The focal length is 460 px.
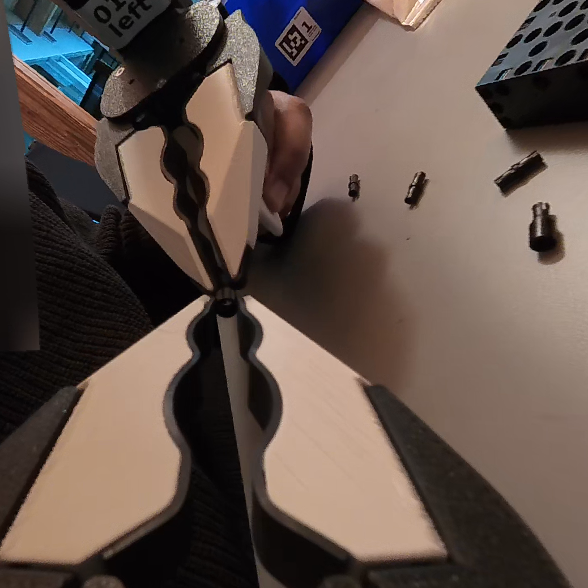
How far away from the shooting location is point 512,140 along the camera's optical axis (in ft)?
0.684

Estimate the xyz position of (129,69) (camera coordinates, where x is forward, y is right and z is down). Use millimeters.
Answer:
(234, -85, -111)

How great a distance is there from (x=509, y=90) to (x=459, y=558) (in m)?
0.180

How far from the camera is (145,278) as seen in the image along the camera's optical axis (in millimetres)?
369

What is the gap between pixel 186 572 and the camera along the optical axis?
0.173m

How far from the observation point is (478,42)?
0.278 m

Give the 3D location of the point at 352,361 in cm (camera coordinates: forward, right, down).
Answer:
(19.5, 2.3, 3.0)

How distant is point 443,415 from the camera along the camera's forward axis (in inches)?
5.89

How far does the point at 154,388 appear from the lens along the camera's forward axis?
0.296ft

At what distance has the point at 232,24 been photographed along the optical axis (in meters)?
0.217

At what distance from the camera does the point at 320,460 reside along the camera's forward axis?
0.254 feet

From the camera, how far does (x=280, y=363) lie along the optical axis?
0.103 meters

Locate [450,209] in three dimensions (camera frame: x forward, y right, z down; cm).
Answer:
(21.1, 6.4, -3.4)
